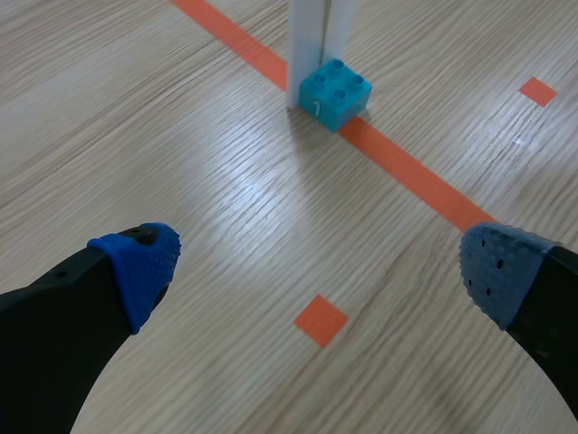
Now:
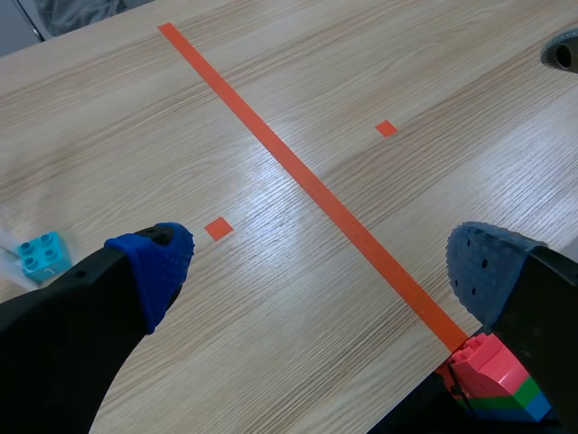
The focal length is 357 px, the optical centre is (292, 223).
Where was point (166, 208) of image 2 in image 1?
[218, 304]
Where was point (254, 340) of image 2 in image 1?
out of view
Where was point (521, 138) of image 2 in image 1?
out of view
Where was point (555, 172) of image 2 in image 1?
out of view
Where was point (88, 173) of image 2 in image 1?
[53, 252]
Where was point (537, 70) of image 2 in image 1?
out of view
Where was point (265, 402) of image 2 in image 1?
out of view
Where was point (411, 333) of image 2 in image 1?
out of view
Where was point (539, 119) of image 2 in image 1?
out of view
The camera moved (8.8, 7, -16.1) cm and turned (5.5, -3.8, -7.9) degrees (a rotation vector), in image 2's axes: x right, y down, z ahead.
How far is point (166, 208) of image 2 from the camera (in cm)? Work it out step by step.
In image 1: (218, 304)
Lens distortion: small
Without the rotation = (218, 304) rotated by (-5.5, 3.8, 7.9) degrees = (228, 330)
Parallax in y = 330 - 208 = 122 px
Pixels from centre = 330 - 223 = 107 px
Depth = (focal length · move down - pixels from centre · move ahead) / parallax = (357 · 7 - 107 · (-16.1)) / 122 = (2499 - (-1722.7)) / 122 = 4221.7 / 122 = 34.6 cm
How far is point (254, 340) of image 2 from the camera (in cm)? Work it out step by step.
In image 1: out of view, so can't triangulate
Estimated depth ≈ 28.6 cm
